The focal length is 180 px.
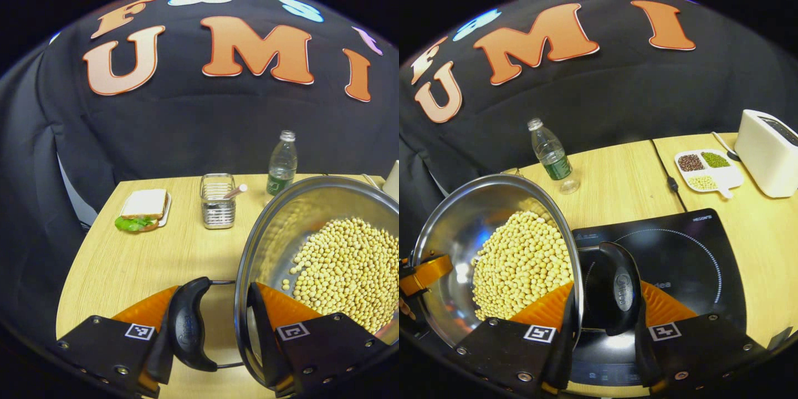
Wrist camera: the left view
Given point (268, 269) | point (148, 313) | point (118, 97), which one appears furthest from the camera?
point (118, 97)

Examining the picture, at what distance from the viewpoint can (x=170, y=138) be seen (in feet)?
1.86

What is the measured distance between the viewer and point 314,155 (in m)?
0.55

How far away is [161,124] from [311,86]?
20.05 inches

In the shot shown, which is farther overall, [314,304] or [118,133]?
[118,133]

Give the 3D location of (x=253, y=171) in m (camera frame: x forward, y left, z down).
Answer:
(0.639, -0.201, -0.119)

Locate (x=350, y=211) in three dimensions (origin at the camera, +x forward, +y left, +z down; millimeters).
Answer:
(180, -209, 18)

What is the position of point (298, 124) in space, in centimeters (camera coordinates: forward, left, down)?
(47.1, -32.0, -28.4)

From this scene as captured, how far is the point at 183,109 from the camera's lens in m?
0.49

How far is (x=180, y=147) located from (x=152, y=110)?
17.9 cm

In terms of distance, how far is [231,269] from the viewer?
0.32 metres

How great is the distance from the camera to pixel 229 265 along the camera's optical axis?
32.9cm

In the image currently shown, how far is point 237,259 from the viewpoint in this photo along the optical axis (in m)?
0.34

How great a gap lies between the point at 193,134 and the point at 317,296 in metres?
0.57

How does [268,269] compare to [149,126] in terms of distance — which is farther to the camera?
[149,126]

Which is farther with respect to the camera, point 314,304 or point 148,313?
point 314,304

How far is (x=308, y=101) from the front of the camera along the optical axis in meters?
0.40

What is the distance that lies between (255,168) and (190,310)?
612 millimetres

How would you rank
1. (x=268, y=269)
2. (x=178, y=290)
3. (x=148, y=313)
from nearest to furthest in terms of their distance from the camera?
1. (x=148, y=313)
2. (x=178, y=290)
3. (x=268, y=269)

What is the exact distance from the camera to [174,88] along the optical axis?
0.43 metres

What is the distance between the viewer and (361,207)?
16.9cm

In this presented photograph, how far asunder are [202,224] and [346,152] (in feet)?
2.10

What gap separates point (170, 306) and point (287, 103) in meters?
0.60
